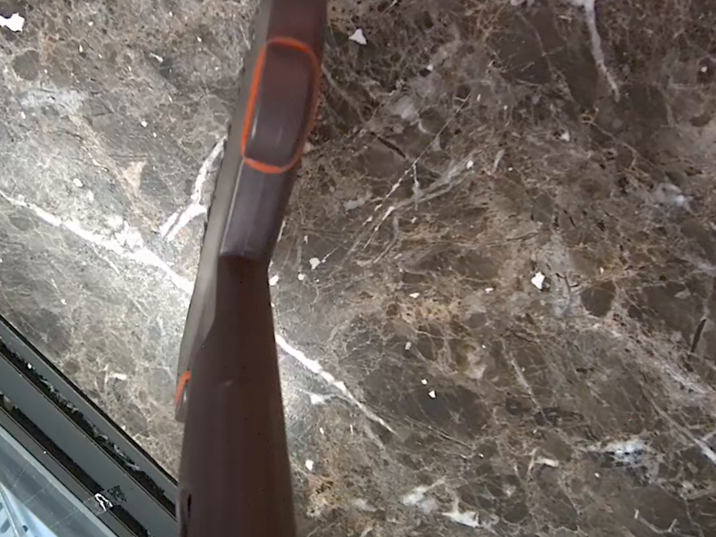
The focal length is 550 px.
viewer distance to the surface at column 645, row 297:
0.318 m
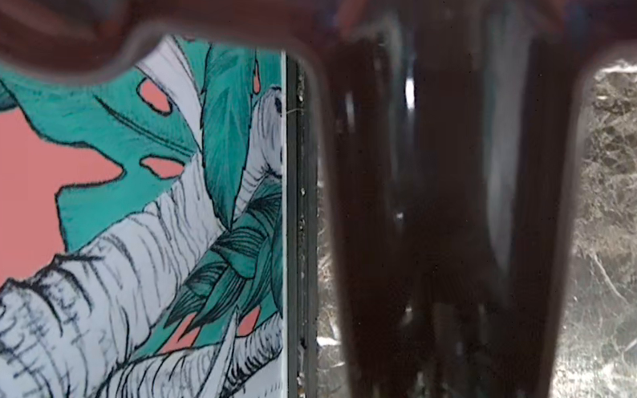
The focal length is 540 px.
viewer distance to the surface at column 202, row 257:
0.436 m
